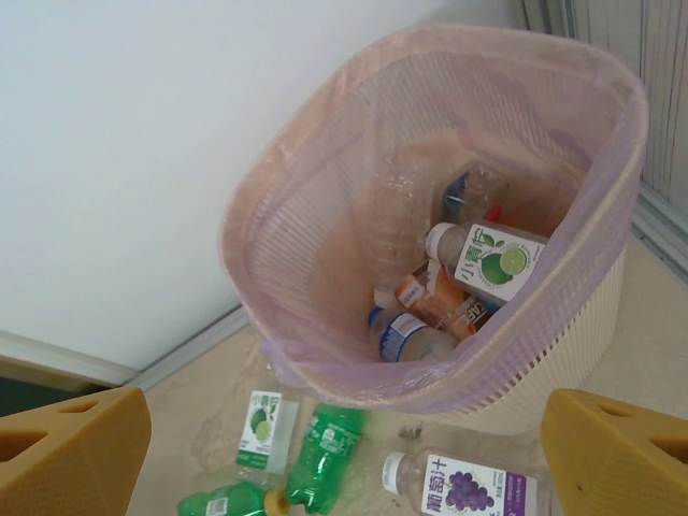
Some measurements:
Distance from the jaw tips to the white-capped bottle at <488, 257> along the approach axis, in inches?
Answer:
10.0
Side offset from my fingertips to the white-capped bottle at <488, 257>, in inches?
Answer:
right by 4.8
